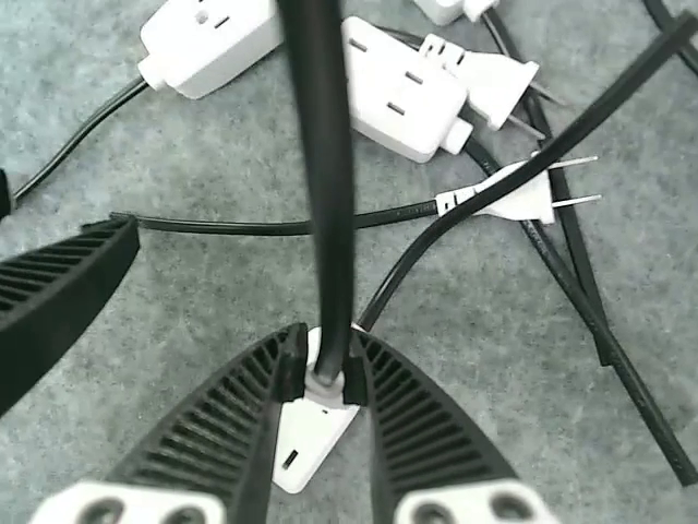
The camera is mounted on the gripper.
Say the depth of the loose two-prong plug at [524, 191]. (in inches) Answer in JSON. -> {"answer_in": 6.4}
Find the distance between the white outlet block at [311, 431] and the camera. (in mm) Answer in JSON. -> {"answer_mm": 163}
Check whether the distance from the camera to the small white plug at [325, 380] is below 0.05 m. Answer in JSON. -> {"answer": false}
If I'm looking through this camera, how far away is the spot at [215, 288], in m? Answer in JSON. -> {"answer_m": 0.187}
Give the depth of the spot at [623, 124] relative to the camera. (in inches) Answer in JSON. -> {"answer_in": 6.8}
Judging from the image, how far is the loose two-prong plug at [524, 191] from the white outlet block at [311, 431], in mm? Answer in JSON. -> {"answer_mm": 105}
